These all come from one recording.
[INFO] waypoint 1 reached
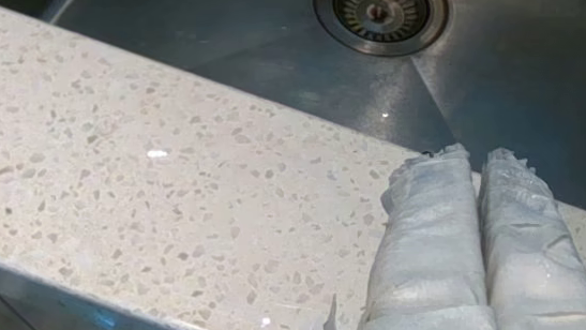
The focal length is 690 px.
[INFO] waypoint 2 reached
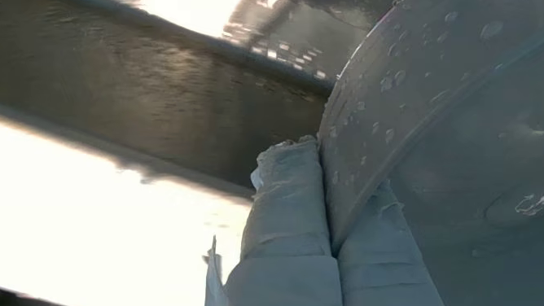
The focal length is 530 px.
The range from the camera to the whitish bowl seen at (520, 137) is 6.3 inches.
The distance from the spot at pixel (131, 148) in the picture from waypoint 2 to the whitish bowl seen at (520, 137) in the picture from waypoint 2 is 7.5 inches.
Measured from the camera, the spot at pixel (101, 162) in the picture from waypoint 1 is 10.9 inches away.
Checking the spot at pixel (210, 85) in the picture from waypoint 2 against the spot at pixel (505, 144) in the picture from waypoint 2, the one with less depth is the spot at pixel (505, 144) in the picture from waypoint 2.
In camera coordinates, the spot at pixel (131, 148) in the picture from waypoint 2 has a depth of 10.9 inches.
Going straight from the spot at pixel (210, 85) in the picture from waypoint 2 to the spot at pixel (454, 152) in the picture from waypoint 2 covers 9.9 inches.
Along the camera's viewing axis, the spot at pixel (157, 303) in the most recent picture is 11.4 inches out.
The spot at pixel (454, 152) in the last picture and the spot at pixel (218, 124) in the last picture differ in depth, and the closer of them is the spot at pixel (454, 152) in the last picture.
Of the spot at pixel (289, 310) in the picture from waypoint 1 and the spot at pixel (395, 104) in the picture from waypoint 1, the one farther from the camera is the spot at pixel (395, 104) in the picture from waypoint 1.
